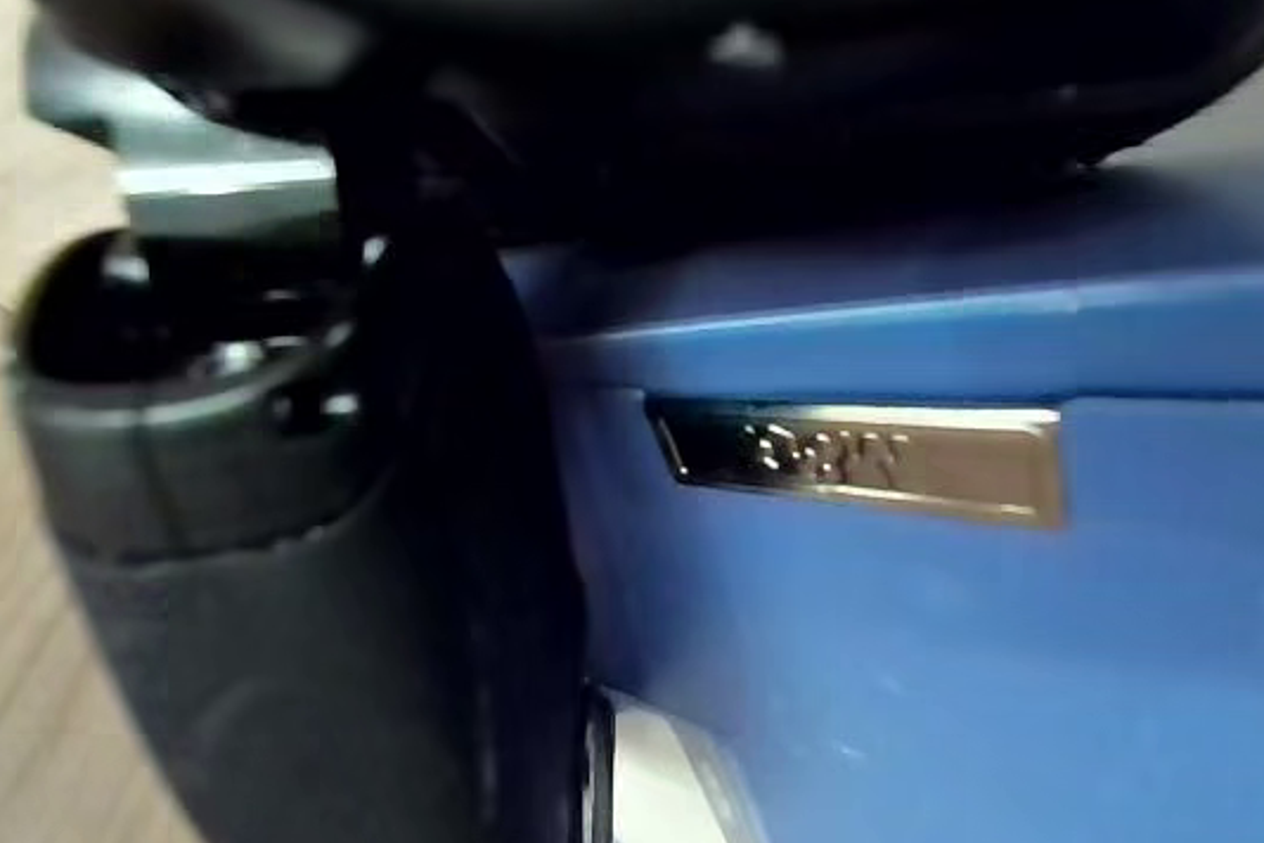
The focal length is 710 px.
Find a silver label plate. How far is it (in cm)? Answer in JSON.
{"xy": [860, 460], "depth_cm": 6.6}
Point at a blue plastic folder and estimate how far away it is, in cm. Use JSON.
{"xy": [929, 725], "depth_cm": 8.2}
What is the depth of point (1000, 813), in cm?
8.5
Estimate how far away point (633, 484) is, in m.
0.080
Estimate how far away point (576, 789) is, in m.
0.082
